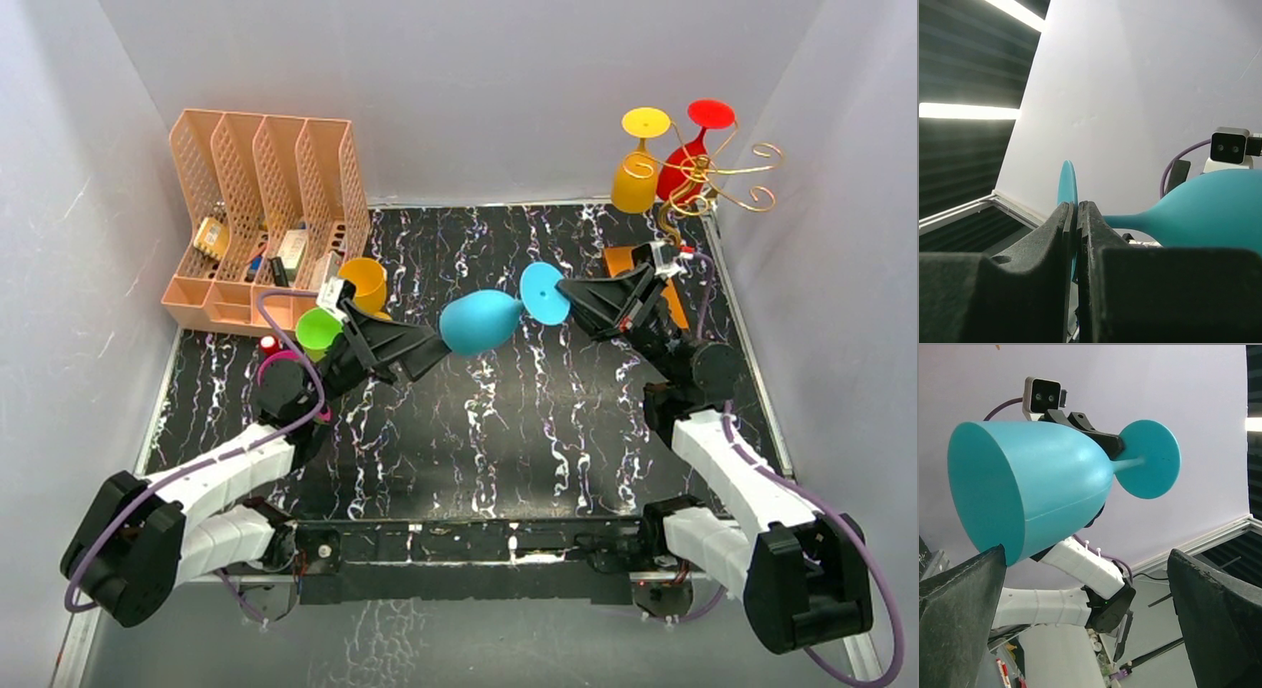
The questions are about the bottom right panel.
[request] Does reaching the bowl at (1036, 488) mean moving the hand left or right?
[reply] Left.
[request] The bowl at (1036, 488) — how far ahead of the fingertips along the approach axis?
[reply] 0.015 m.
